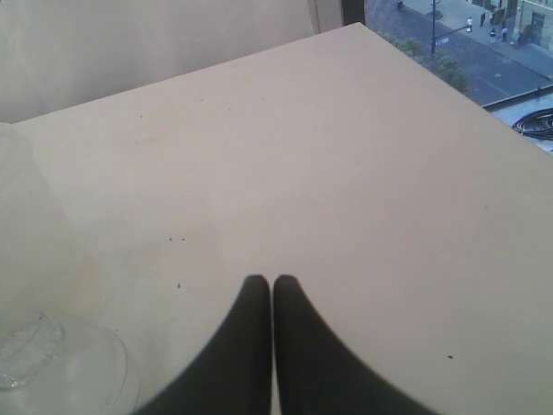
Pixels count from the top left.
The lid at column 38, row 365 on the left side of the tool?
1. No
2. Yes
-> 2. Yes
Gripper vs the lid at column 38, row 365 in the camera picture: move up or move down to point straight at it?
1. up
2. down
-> 2. down
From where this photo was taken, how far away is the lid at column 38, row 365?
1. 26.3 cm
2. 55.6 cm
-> 1. 26.3 cm
